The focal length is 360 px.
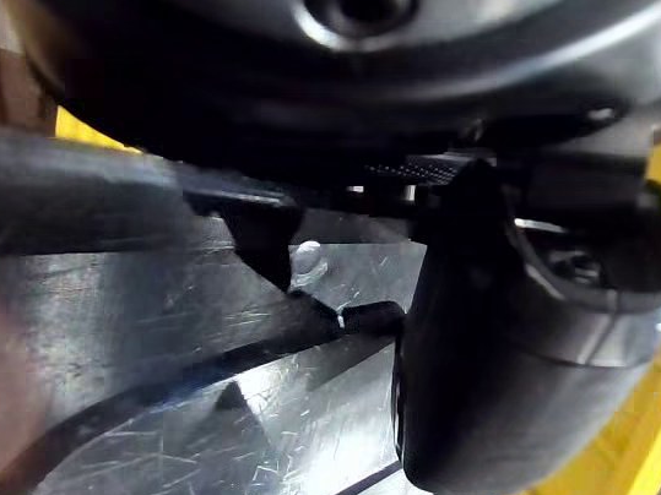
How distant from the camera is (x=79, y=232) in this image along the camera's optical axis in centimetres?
5.5

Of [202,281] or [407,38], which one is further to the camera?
[202,281]

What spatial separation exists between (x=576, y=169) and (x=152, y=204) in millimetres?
62

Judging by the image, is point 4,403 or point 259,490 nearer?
point 4,403

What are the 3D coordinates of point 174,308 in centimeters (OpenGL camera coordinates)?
(-2.8, -1.1, -6.7)

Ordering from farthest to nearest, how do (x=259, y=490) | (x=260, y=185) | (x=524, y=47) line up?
1. (x=259, y=490)
2. (x=260, y=185)
3. (x=524, y=47)

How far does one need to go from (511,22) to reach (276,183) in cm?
4.2

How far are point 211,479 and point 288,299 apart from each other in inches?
1.71

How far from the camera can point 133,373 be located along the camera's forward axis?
66mm

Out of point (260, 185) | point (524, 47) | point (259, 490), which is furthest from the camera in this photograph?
point (259, 490)

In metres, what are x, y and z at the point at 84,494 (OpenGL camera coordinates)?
(-0.043, -0.043, -0.065)

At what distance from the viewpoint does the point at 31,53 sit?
56 mm

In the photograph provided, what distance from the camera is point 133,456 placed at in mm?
69

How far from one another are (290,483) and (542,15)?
0.114 meters

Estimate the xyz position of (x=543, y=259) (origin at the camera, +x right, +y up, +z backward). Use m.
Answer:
(0.030, -0.002, -0.050)

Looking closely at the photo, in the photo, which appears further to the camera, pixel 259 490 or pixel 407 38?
pixel 259 490

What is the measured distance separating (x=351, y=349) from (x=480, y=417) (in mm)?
41

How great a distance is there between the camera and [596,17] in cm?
4.0

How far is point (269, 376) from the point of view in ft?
0.275

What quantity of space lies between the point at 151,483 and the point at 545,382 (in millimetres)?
75

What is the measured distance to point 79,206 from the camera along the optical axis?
0.175 ft

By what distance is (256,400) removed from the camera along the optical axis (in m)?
0.084

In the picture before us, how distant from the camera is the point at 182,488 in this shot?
7.8 cm
